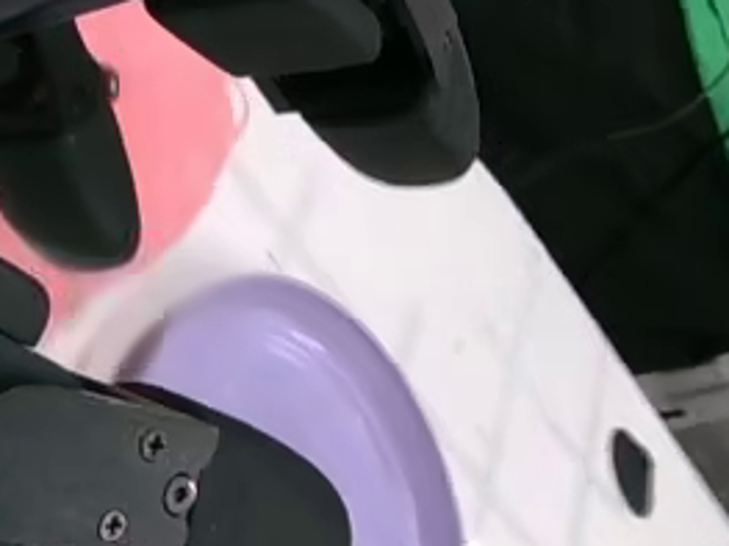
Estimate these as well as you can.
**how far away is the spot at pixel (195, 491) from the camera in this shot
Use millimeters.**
The spot at pixel (195, 491) sits about 111 millimeters away.

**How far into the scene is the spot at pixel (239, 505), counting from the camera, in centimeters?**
Its depth is about 11.4 centimeters.

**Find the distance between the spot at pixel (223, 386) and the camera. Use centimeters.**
It's about 42.7 centimeters away.

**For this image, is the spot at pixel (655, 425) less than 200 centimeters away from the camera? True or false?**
true

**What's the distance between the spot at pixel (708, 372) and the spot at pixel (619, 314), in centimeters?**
Around 11.1 centimeters, point to point.

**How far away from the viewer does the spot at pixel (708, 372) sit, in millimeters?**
About 1138 millimeters from the camera.

